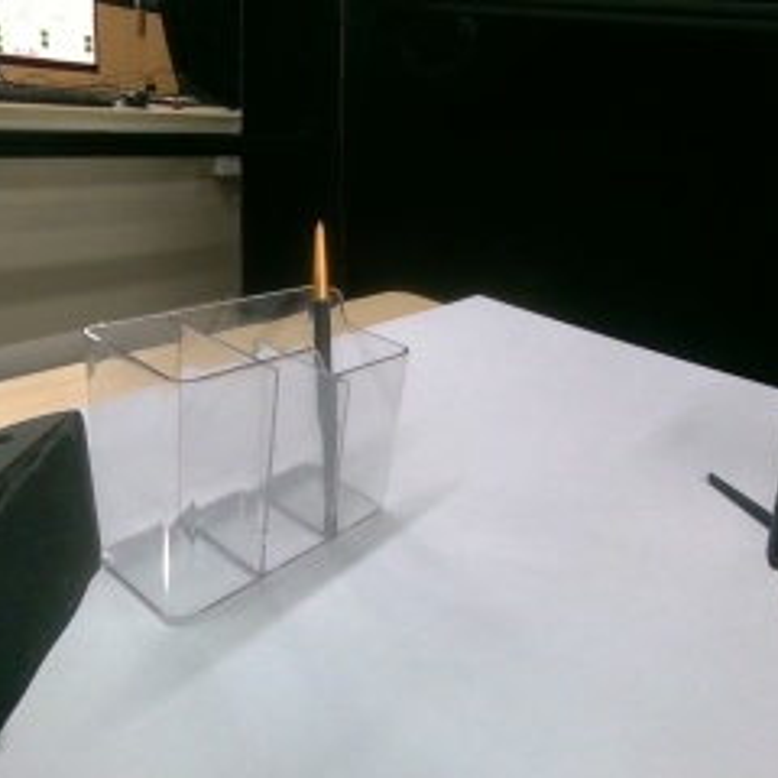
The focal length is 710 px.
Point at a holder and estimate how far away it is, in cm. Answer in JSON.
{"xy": [244, 448], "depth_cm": 25.3}
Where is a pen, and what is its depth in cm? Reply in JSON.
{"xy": [322, 390], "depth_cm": 27.5}
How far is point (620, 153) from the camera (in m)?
1.25
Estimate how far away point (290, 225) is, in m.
1.58
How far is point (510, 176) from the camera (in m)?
1.41
